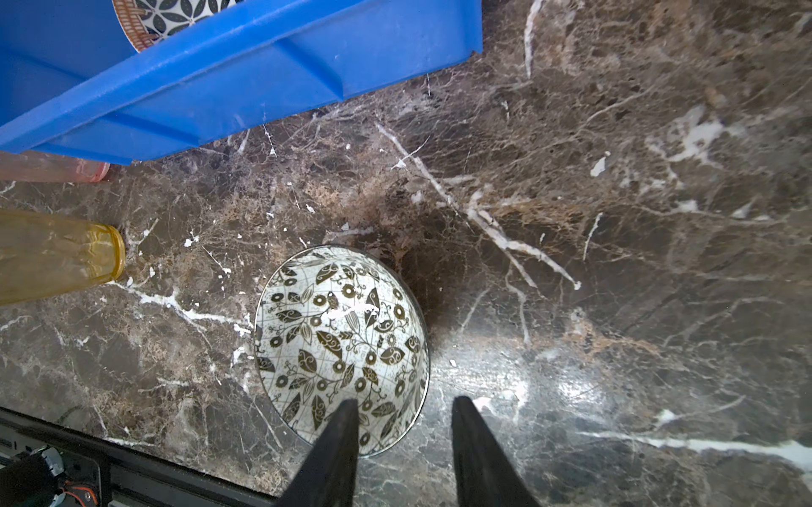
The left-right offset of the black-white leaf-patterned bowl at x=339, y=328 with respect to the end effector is 2 inches to the left.
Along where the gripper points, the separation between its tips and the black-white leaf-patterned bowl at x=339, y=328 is 4 inches.
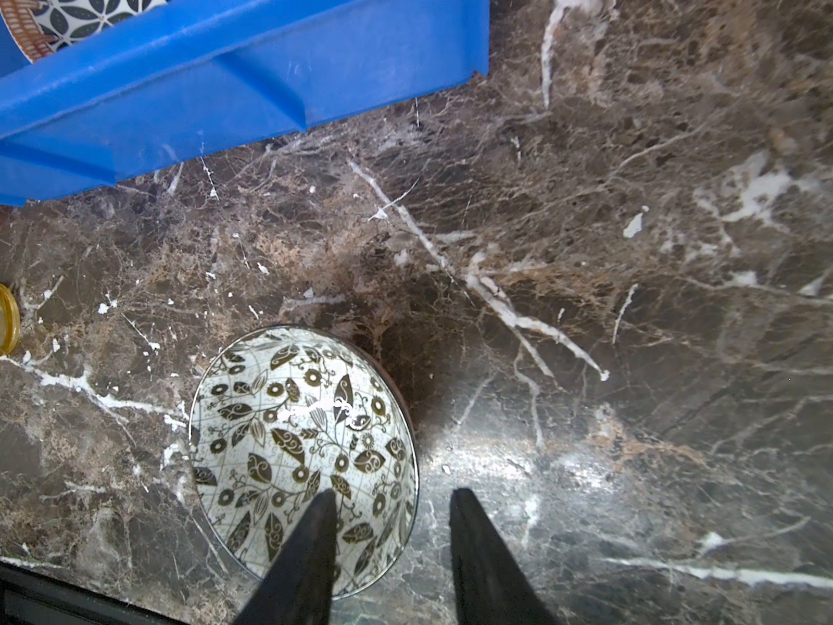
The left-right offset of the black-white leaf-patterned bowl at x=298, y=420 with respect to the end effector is 2 inches to the left.
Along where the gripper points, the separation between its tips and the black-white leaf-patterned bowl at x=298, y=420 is 4 inches.
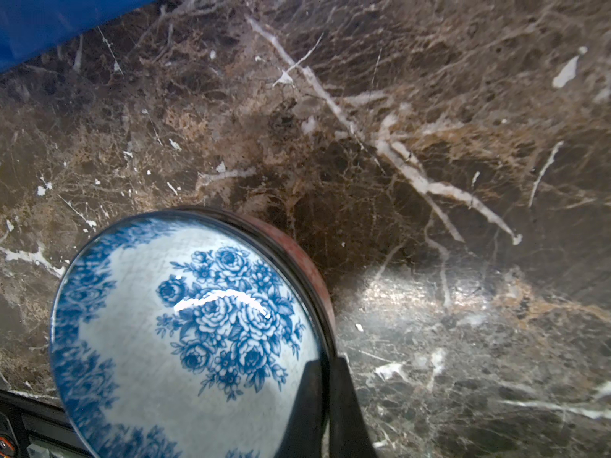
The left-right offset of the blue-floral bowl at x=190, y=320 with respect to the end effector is 3 inches to the left.
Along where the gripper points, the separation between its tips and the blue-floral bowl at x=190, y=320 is 2 inches.
